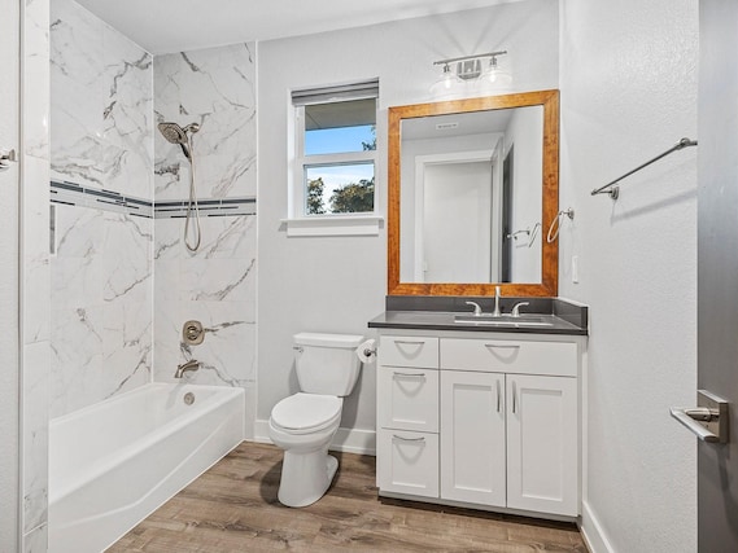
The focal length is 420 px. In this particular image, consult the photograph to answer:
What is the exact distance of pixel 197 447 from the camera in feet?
7.70

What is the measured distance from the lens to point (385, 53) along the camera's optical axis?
103 inches

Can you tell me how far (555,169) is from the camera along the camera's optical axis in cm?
238

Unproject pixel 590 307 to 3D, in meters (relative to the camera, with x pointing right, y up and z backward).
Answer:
(0.94, -0.13, -1.83)

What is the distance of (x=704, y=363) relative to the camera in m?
0.65

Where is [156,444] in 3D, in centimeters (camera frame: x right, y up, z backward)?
(-103, -82, -200)

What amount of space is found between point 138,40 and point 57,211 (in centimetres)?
134

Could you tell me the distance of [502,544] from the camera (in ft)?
5.87

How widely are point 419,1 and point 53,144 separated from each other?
2.18 metres

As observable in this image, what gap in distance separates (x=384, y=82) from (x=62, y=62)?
1.83 metres

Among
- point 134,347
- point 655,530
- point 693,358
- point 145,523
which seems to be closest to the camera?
point 693,358

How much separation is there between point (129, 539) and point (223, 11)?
2789 mm

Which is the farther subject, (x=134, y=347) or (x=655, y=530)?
(x=134, y=347)

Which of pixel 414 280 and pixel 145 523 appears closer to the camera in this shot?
pixel 145 523

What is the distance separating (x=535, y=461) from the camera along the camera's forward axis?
6.29ft

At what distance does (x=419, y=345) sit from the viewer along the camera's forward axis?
6.66 feet

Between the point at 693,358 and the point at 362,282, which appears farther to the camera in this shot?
the point at 362,282

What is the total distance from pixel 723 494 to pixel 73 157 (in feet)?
9.69

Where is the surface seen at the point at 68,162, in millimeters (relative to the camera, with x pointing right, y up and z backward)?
(-1696, 643, -2310)

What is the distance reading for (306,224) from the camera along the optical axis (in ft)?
9.00

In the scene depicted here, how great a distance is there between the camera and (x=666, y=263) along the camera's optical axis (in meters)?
1.12

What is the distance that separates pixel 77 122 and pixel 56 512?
203cm

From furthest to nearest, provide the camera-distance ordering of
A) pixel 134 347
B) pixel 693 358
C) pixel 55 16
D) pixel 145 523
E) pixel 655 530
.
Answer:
pixel 134 347 > pixel 55 16 > pixel 145 523 > pixel 655 530 > pixel 693 358
